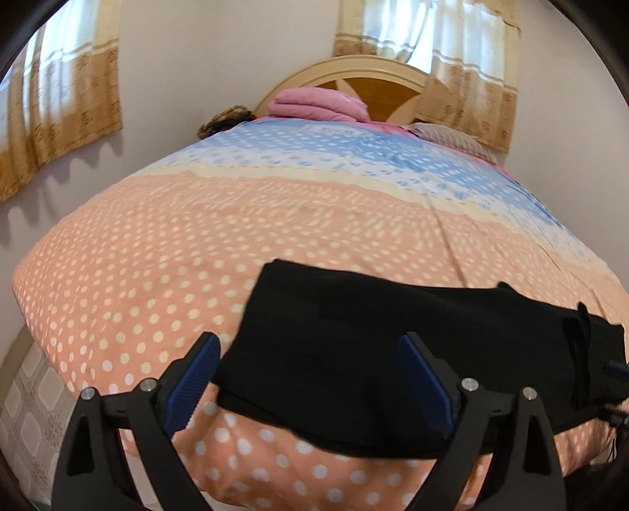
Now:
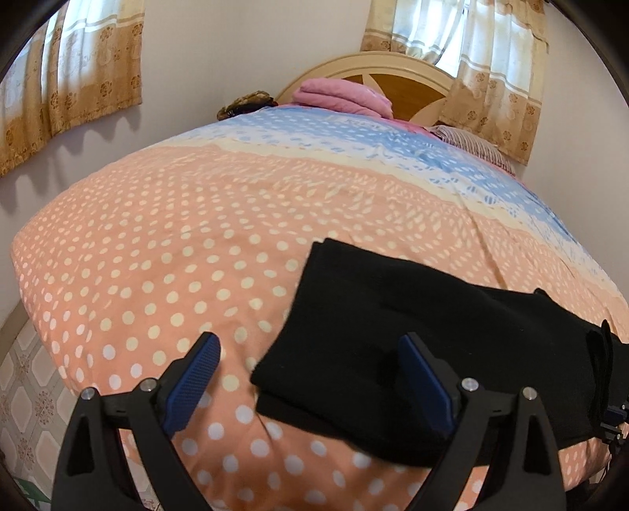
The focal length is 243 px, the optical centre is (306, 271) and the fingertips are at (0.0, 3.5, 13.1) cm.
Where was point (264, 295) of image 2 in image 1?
[225, 312]
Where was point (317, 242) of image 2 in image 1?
[268, 263]
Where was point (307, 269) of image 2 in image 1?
[254, 290]
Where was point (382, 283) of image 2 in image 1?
[317, 296]
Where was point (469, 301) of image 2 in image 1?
[406, 307]
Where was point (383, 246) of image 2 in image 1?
[336, 258]
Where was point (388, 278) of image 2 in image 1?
[323, 291]
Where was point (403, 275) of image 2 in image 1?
[339, 286]
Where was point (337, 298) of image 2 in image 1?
[276, 313]
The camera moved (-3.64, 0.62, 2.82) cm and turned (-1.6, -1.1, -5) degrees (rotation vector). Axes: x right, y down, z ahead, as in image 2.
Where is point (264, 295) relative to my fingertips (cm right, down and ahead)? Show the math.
In image 1: (225, 312)
Lens distortion: too large to triangulate
Estimated depth ≈ 16.0 cm
Right of the camera = (x − centre x) × depth / focal length = (264 − 306) × 16.0 / 243 = -2.8 cm
Down from the camera = (y − centre y) × depth / focal length = (295 − 271) × 16.0 / 243 = 1.6 cm
From the fingertips = (right, down, depth) − fingertips = (-2.8, 1.6, 16.0) − (0.0, 3.5, 13.1) = (-2.8, -1.9, 2.9) cm
Would the fingertips close on that exact spot? no
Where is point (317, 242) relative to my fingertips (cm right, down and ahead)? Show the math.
In image 1: (268, 263)
Lens distortion: small
Without the rotation = (268, 263) rotated by (1.6, 1.1, 5) degrees = (274, 253)
Shift in x = 274 − 317 = -43 px
Pixels from centre = 274 − 306 = -32 px
Depth = (focal length × move right − pixels from centre × move ahead) / shift = (243 × (-3.64) − (-32) × 2.82) / (-43) = (-884.52 − (-90.24)) / (-43) = -794.28 / (-43) = 18.5 cm
Right of the camera = (x − centre x) × depth / focal length = (317 − 306) × 18.5 / 243 = 0.8 cm
Down from the camera = (y − centre y) × depth / focal length = (242 − 271) × 18.5 / 243 = -2.2 cm
From the fingertips = (right, down, depth) − fingertips = (0.8, -2.2, 18.5) − (0.0, 3.5, 13.1) = (0.8, -5.7, 5.4) cm
Would the fingertips close on that exact spot? no
